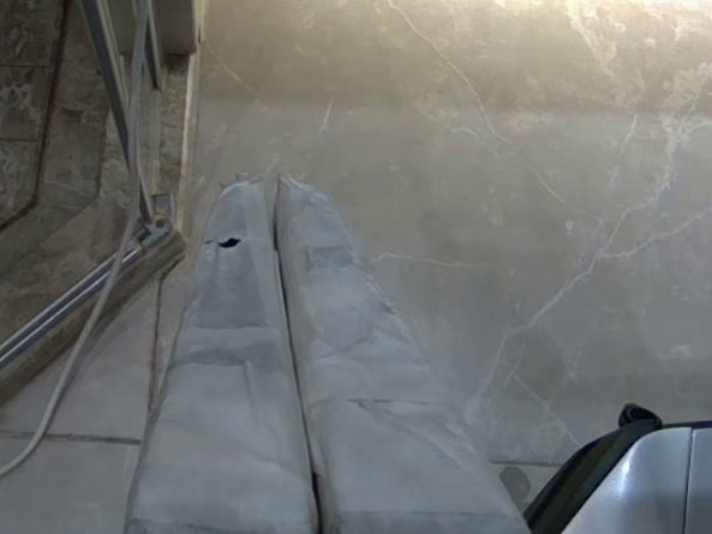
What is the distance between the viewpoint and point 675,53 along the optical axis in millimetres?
805

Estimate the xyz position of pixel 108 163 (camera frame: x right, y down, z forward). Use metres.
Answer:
(-0.218, -0.090, 0.651)

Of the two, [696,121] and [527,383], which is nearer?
[527,383]

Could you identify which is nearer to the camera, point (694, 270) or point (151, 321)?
point (151, 321)

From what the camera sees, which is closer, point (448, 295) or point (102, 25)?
point (102, 25)

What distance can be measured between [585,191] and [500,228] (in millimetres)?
88

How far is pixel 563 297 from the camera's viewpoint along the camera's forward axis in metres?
0.703

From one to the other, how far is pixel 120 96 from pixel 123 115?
1.6cm

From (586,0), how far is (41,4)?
0.537 m

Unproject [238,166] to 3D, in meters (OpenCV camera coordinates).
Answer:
(-0.109, -0.091, 0.699)

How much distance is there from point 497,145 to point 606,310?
0.172 meters

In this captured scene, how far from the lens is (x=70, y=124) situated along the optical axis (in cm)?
66.6

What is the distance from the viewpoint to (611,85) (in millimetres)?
783

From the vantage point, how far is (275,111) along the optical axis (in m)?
0.722

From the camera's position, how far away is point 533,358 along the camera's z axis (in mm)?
680

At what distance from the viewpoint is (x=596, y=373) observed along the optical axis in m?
0.685

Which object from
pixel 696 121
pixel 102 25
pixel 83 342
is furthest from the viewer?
pixel 696 121

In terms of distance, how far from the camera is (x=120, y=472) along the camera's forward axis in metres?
0.579

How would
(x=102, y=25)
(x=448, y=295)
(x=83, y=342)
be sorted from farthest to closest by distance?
(x=448, y=295)
(x=83, y=342)
(x=102, y=25)

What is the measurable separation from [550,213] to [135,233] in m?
0.367

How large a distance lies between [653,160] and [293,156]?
32.6cm

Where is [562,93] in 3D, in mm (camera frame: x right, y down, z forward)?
(188, -164, 772)

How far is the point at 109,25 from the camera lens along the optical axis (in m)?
0.360
